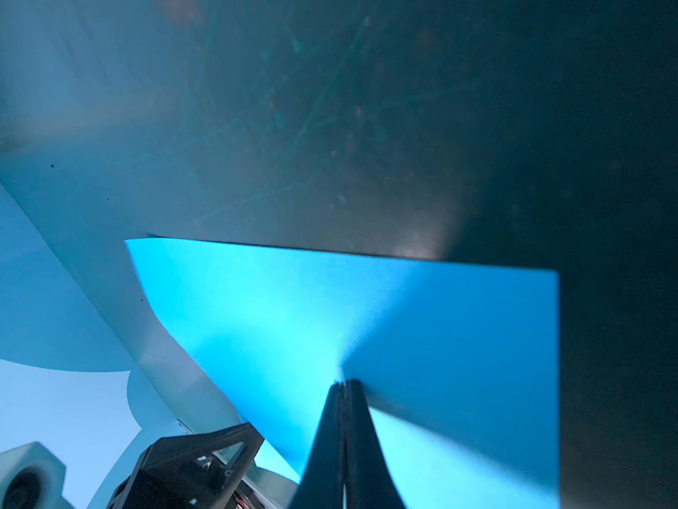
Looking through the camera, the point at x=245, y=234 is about 8.6 cm away.
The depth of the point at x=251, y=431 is 20.2 cm.
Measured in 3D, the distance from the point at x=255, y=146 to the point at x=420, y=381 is 6.6 cm.
